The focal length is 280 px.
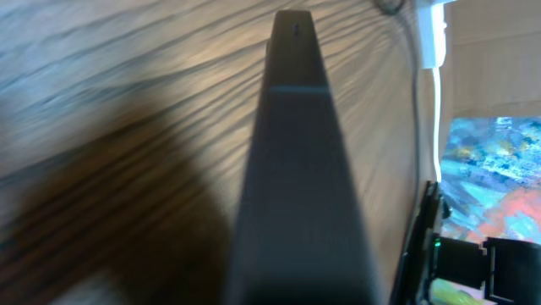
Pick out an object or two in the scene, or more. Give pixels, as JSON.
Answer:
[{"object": "dark blurred wedge", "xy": [292, 51]}]

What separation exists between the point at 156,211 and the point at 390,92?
29.6 centimetres

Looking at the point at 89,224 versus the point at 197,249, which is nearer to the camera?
the point at 89,224

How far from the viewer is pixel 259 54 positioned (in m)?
0.14

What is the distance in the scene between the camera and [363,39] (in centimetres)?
25.2

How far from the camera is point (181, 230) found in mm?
111

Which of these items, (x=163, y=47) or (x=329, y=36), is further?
(x=329, y=36)

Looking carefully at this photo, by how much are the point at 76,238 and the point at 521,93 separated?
952 millimetres

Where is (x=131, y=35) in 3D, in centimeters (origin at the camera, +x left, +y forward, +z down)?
(4.8, 9.3, -4.0)

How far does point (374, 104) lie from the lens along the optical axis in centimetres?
28.0

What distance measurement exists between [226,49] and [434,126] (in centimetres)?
51.7

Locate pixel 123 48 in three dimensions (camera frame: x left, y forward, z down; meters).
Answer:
(0.049, 0.091, -0.035)

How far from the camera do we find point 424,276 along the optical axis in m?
0.36

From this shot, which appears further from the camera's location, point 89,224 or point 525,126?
point 525,126

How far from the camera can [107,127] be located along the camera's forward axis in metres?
0.09

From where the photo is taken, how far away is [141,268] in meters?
0.10

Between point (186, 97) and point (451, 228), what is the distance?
3.992 feet

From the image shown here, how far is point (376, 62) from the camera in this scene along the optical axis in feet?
0.92
